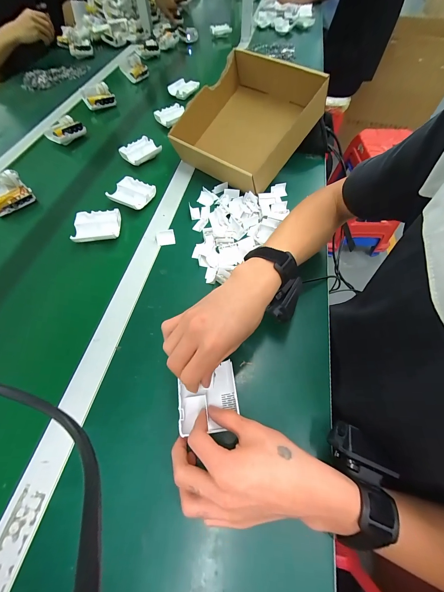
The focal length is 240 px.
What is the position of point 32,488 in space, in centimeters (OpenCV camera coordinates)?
(-20.8, 21.1, 26.4)

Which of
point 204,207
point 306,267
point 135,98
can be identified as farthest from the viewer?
point 135,98

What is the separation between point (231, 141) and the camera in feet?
2.07

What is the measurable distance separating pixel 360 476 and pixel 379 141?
4.067ft

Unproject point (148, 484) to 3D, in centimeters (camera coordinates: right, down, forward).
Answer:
(-8.1, 20.8, 26.6)

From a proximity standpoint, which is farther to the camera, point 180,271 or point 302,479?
point 180,271

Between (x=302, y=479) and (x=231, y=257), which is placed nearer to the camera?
(x=302, y=479)

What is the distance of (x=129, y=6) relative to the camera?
0.99 meters

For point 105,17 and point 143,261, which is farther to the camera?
point 105,17

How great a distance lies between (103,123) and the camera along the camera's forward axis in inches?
28.67

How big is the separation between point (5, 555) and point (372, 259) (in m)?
1.52

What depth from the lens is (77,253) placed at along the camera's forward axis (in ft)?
1.48

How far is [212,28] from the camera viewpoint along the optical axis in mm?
919

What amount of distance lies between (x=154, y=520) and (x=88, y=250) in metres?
0.42

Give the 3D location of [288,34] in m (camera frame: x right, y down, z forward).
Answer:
(0.266, -1.048, 0.964)

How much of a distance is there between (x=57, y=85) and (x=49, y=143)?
1.219 ft

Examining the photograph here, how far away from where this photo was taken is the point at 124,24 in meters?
0.92

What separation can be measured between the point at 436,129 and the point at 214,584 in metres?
0.46

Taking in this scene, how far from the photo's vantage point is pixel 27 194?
0.49 m

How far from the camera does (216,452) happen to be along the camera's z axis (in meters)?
0.23

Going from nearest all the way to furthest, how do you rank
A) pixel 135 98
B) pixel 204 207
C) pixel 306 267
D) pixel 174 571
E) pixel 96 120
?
pixel 174 571 < pixel 306 267 < pixel 204 207 < pixel 96 120 < pixel 135 98

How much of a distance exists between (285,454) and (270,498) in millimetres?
37

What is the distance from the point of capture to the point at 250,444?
0.761ft
